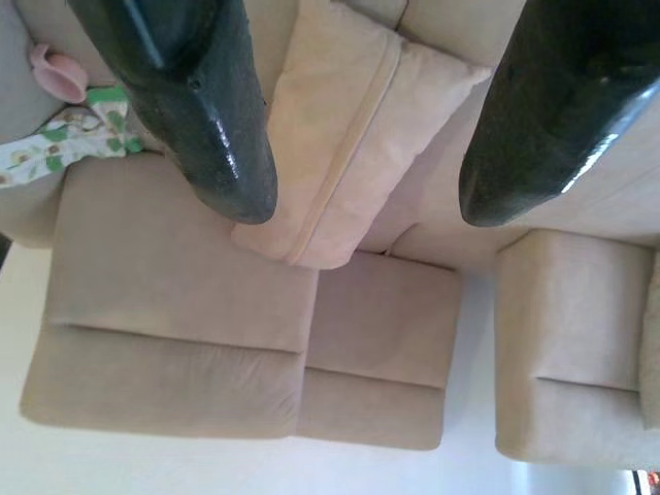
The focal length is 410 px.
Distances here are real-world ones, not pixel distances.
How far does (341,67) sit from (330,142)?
0.119 m

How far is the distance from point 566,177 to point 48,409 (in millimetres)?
1058

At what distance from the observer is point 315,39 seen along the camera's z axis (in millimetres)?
539

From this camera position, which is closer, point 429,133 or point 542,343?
point 429,133

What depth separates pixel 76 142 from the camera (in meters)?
0.805

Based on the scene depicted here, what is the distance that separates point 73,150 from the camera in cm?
81.2

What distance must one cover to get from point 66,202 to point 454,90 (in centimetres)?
79.6

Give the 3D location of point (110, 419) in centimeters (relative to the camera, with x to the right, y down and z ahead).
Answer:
(-46.2, 34.4, 86.9)

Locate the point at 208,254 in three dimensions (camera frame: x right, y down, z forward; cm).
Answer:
(-26.8, -0.3, 91.4)

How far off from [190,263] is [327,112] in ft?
1.587

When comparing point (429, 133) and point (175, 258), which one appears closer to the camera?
point (429, 133)

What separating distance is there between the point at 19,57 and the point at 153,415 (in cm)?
69.2

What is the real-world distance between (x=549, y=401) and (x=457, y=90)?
81.9cm

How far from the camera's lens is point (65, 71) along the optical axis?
2.170 feet

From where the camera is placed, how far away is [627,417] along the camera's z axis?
1.049 m

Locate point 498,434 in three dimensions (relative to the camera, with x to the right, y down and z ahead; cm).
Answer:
(44.2, 47.2, 109.2)

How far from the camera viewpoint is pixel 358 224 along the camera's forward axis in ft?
2.701

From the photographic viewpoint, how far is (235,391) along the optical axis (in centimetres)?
90.8

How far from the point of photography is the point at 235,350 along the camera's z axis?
92.7cm

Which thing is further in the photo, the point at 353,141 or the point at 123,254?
the point at 123,254

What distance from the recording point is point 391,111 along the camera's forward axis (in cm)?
58.7
